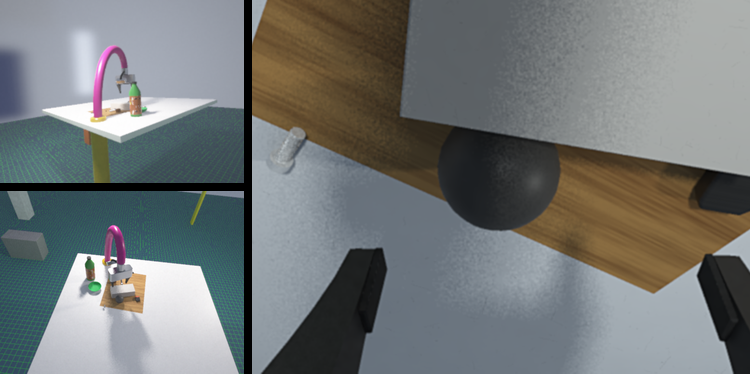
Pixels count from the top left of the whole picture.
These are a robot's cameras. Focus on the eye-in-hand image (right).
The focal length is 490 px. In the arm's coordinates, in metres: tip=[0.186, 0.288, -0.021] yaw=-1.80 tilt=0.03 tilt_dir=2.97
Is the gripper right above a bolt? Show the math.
Bolt: at (285, 151)
Going straight down, the gripper lands at: (532, 111)
Gap right in the picture: about -0.125 m
Gap up in the picture: about -0.055 m
Picture right, in the arm's axes = (cos(yaw), sin(yaw)) = (cos(-1.80), sin(-1.80)) = (-0.227, -0.974)
Picture up, in the arm's axes = (-sin(yaw), cos(yaw)) = (0.974, -0.227)
Move = gap right * picture right + gap up * picture up = -0.125 * (-0.227, -0.974) + (-0.055) * (0.974, -0.227) = (-0.025, 0.134) m
Target = tip + move = (0.186, 0.288) + (-0.025, 0.134) = (0.161, 0.422) m
Length of the move = sqrt((-0.025)^2 + 0.134^2) = 0.136 m
Lined up (within 0.02 m)? 0.136 >= 0.02, so no
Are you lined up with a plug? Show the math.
Plug: at (730, 192)
Going straight down, the gripper lands at: (532, 111)
Gap right in the picture: about 0.109 m
Gap up in the picture: about -0.077 m
Picture right, in the arm's axes = (cos(yaw), sin(yaw)) = (cos(-1.80), sin(-1.80)) = (-0.227, -0.974)
Picture up, in the arm's axes = (-sin(yaw), cos(yaw)) = (0.974, -0.227)
Move = gap right * picture right + gap up * picture up = 0.109 * (-0.227, -0.974) + (-0.077) * (0.974, -0.227) = (-0.100, -0.089) m
Target = tip + move = (0.186, 0.288) + (-0.100, -0.089) = (0.086, 0.199) m
Length of the move = sqrt((-0.100)^2 + (-0.089)^2) = 0.134 m
Lined up (within 0.02 m)? 0.134 >= 0.02, so no
